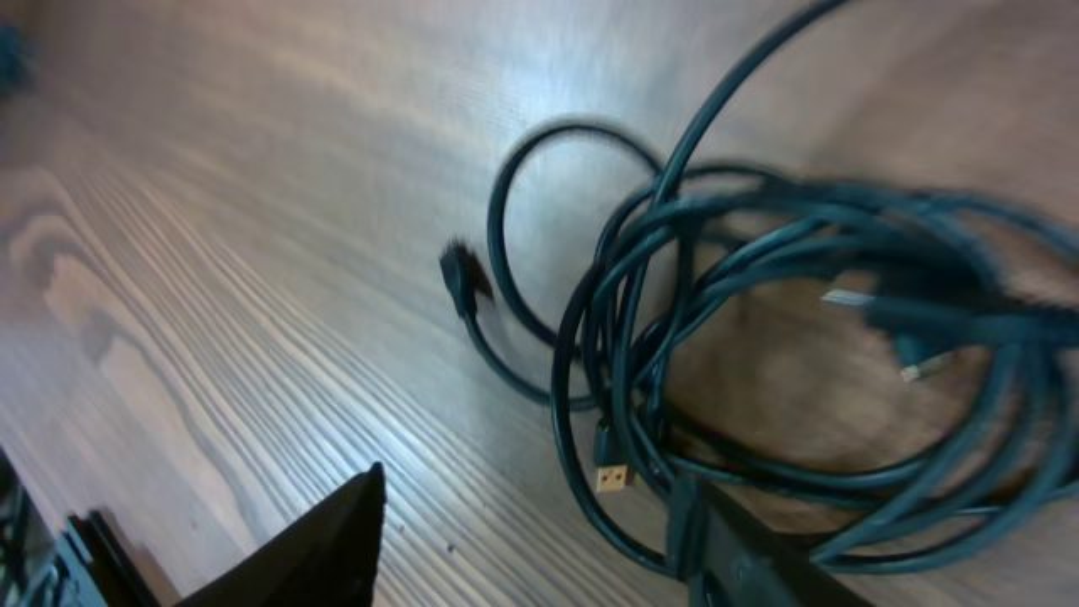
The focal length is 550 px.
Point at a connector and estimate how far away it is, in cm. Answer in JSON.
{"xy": [462, 270], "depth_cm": 26.4}
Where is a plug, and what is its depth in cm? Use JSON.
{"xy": [609, 456], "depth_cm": 21.4}
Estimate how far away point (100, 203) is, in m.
0.45
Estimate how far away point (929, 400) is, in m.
0.18
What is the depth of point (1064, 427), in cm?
15.5
